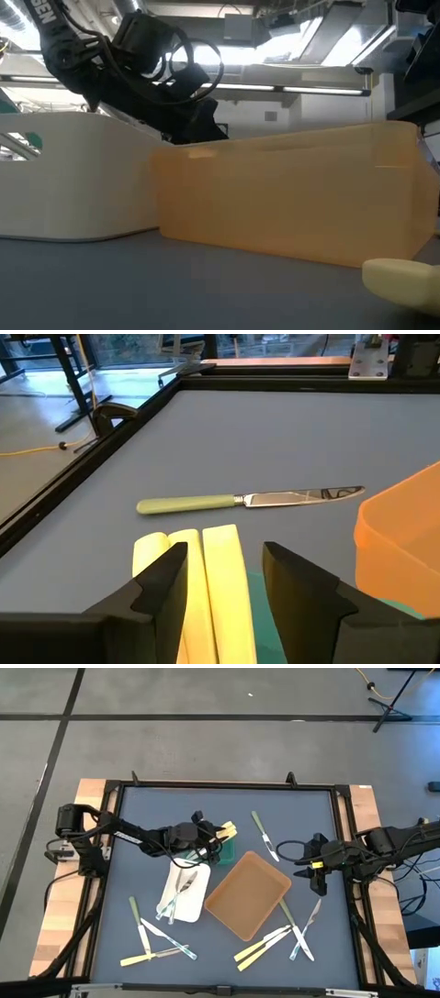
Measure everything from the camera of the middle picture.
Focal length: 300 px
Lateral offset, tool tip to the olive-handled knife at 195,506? 1.3 centimeters left to line up with the olive-handled knife at 195,506.
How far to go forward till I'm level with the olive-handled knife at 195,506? 16.8 centimeters ahead.
